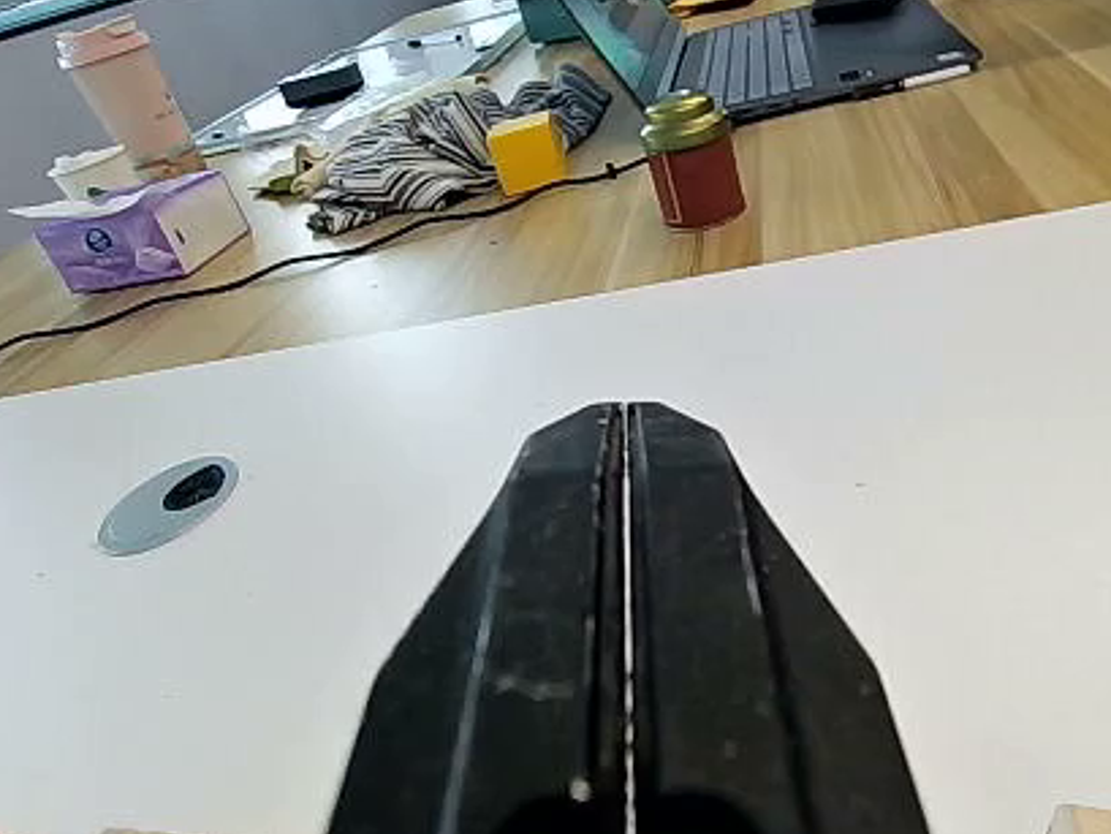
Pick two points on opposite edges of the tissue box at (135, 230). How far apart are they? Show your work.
Physical span ≈ 7.4 cm
Endpoints: (127, 190), (146, 280)
Apparent span = √((146 - 127)² + (280 - 190)²) = 92 px
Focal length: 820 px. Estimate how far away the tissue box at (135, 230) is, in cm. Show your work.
Distance = focal length · physical span / apparent span = 820 · 7.4 / 92 = 66.0 cm
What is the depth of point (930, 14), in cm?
75.2
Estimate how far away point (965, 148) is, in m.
0.499
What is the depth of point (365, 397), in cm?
40.6
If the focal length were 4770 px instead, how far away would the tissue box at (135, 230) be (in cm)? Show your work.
Distance = focal length · physical span / apparent span = 4770 · 7.4 / 92 = 383.7 cm
